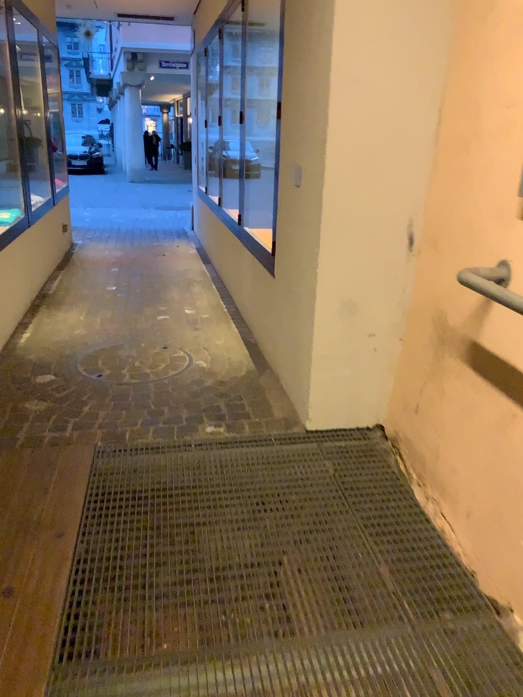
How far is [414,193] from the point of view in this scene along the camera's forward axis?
2.32m

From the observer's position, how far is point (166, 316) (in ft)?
13.5

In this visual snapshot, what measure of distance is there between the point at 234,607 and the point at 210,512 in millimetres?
440

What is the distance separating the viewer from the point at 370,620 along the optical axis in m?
1.59

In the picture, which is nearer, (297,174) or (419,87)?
(419,87)

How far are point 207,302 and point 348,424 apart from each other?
2164 mm

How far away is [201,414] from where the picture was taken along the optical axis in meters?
2.72

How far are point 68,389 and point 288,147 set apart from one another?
1.60m

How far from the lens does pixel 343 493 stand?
2.16 metres

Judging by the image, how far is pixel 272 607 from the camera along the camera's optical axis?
163 cm

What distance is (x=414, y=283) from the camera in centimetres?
239

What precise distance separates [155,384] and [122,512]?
1077 mm

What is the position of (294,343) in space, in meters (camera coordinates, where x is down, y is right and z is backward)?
(0.01, 0.16, -2.67)

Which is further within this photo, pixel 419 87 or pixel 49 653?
pixel 419 87

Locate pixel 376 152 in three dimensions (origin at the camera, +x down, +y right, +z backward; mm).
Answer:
(-734, 450, -2246)

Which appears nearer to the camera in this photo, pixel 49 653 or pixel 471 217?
pixel 49 653

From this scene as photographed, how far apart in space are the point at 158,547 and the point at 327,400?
1.03 meters

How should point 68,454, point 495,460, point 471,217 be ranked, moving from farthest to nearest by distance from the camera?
point 68,454
point 471,217
point 495,460

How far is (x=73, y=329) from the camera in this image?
3.80m

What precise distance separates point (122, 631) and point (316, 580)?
570mm

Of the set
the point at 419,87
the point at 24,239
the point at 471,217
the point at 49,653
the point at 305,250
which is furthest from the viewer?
the point at 24,239

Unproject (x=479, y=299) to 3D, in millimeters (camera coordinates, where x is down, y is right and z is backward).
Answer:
(-138, 731, -1924)

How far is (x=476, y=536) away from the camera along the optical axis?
185cm
